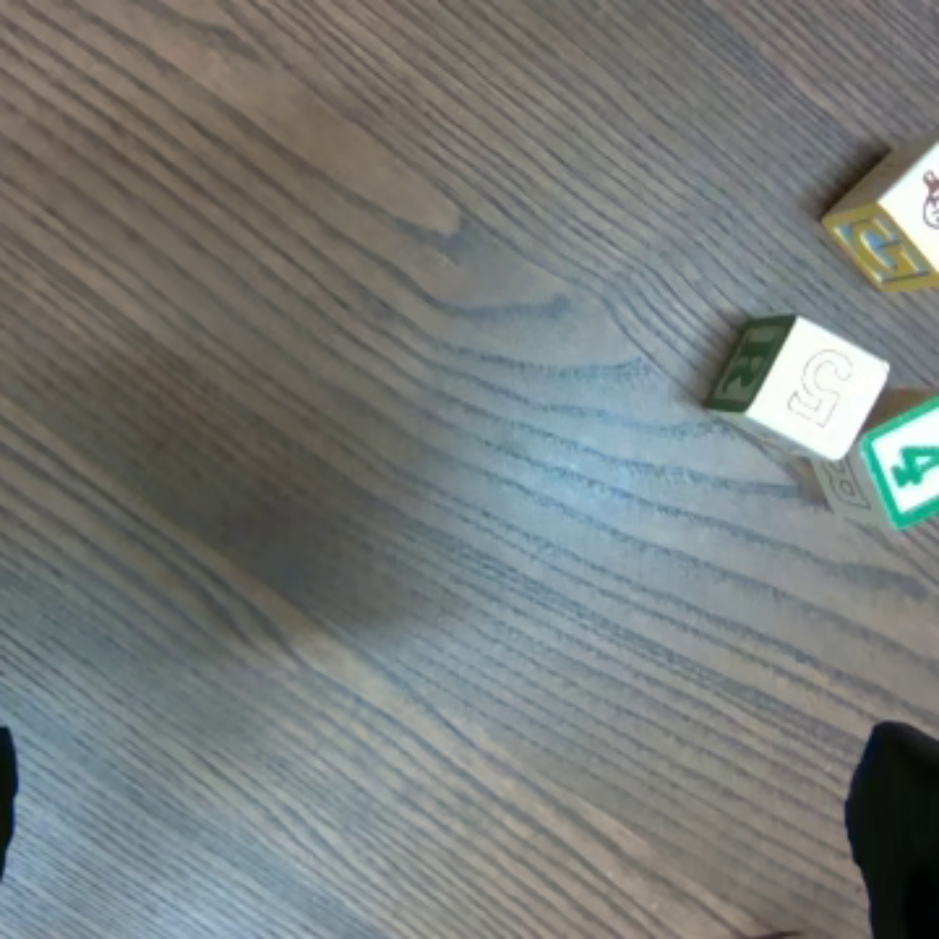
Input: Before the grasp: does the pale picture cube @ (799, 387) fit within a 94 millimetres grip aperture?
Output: Yep
